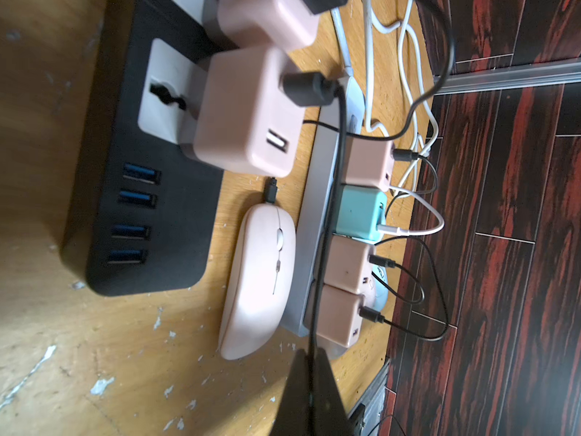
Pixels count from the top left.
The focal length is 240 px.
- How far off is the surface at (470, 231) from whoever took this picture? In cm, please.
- 57.4 cm
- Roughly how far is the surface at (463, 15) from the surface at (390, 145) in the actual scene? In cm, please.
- 45.1 cm
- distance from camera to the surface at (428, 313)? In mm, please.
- 616 mm
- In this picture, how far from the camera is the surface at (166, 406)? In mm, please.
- 159 mm
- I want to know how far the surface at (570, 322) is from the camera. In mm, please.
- 461 mm
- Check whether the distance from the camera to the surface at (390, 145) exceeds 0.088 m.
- Yes
